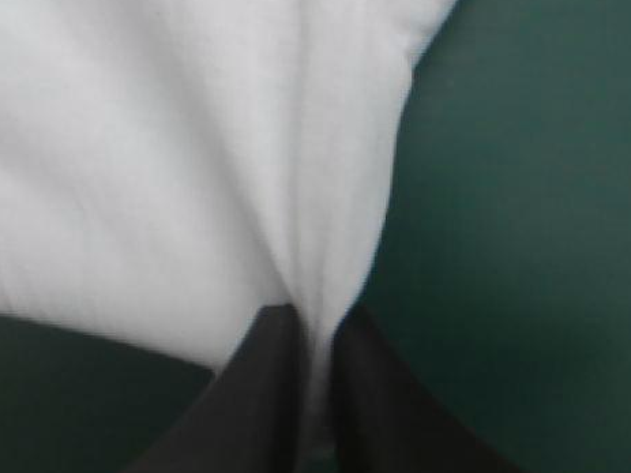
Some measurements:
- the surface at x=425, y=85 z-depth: 15.3 centimeters.
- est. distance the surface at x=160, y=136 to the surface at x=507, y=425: 10.0 centimeters.
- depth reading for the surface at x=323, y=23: 13.8 centimeters.
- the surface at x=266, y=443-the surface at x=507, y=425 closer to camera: The surface at x=266, y=443.
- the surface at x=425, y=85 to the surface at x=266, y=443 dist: 9.9 centimeters.
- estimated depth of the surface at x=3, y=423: 16.6 centimeters.
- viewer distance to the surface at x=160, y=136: 14.7 centimeters.
